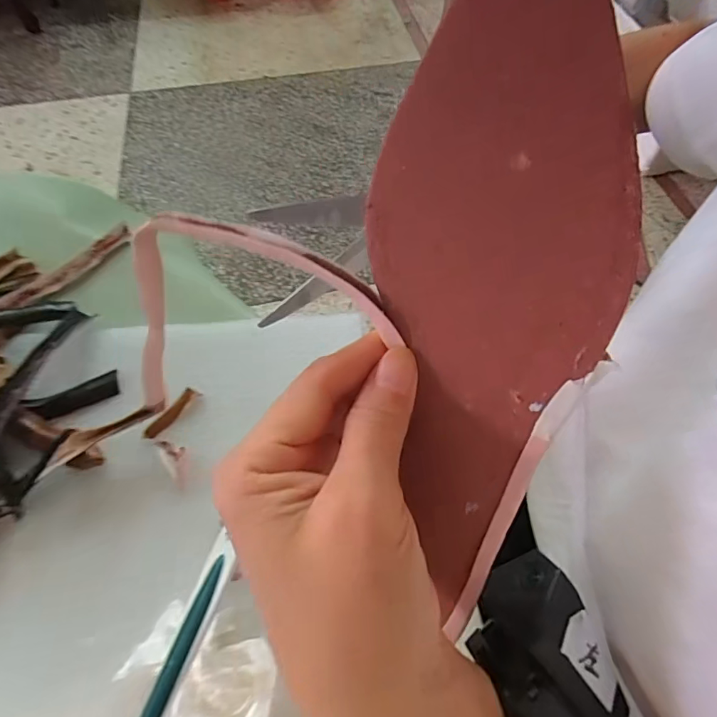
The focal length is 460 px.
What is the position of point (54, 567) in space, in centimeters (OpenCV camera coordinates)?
(-15.2, 10.1, 26.4)

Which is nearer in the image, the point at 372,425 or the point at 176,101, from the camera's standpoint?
the point at 372,425

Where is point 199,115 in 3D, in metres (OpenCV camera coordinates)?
(-0.522, -0.814, 1.460)

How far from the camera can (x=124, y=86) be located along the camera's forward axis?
5.089ft

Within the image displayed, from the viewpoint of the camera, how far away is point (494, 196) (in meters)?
0.13

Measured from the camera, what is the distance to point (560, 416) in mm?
153

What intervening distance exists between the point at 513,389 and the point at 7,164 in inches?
69.95

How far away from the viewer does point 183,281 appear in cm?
35.4

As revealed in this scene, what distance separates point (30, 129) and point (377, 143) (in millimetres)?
1099

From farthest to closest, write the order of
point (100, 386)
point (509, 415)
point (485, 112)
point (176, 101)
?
point (176, 101), point (100, 386), point (509, 415), point (485, 112)

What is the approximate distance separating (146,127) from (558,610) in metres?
1.70

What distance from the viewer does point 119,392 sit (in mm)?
293

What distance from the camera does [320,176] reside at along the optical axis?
4.411 ft

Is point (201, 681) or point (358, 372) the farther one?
point (201, 681)

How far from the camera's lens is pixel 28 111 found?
1.48m

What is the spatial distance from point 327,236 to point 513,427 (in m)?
1.14

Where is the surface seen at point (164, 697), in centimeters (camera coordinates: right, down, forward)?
(-7.1, 12.4, 20.2)

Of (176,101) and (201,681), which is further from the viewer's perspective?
(176,101)

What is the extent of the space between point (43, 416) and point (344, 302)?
897 millimetres

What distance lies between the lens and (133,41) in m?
1.62

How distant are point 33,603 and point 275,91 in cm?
166.1

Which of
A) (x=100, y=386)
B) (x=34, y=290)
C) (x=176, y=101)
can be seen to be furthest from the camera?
(x=176, y=101)

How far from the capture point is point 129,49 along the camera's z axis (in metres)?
1.60
